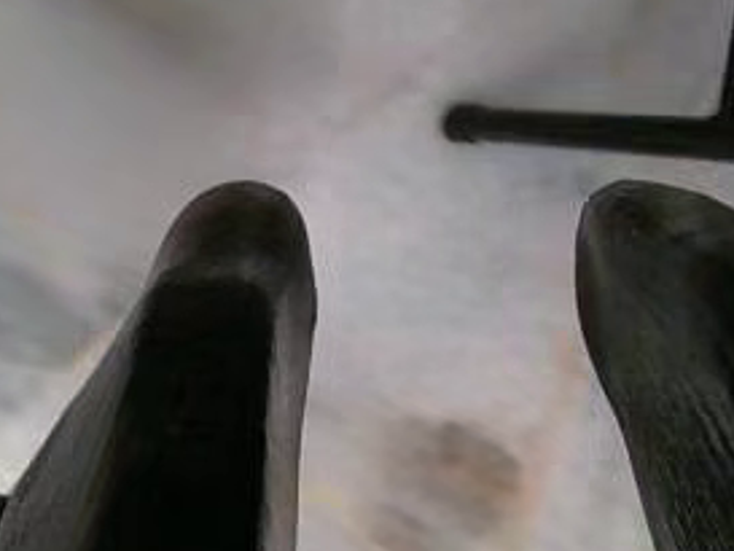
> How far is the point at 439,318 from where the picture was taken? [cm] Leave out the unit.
67.1
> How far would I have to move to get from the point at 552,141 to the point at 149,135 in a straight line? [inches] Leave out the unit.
9.2
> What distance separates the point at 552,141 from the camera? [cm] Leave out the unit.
59.5
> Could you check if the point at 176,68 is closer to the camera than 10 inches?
no
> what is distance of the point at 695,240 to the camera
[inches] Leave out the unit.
3.2
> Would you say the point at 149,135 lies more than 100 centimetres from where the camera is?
no
